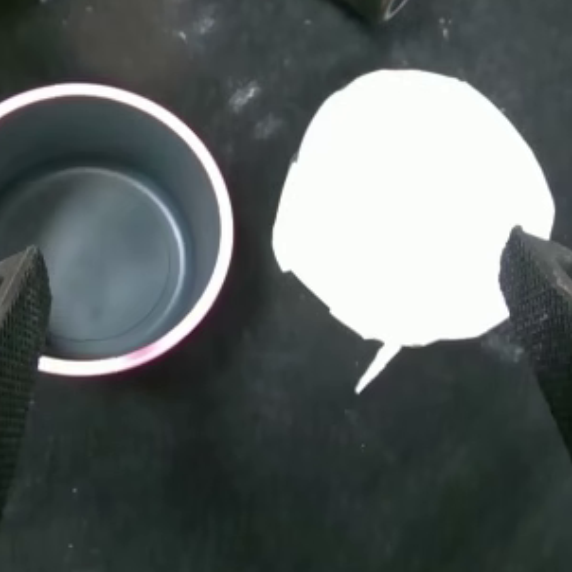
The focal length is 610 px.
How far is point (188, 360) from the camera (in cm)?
22.8
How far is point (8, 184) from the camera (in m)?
0.22
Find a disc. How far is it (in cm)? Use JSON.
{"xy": [411, 197], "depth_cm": 22.5}
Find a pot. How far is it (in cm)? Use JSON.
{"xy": [86, 226], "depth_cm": 23.0}
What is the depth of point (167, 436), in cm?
22.0
